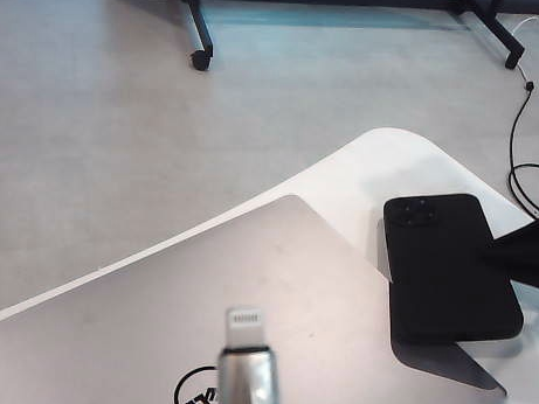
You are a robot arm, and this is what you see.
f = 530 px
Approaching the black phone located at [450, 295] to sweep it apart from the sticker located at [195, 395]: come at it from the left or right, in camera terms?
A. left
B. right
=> A
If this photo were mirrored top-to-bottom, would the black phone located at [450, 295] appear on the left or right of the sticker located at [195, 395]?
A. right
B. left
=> A
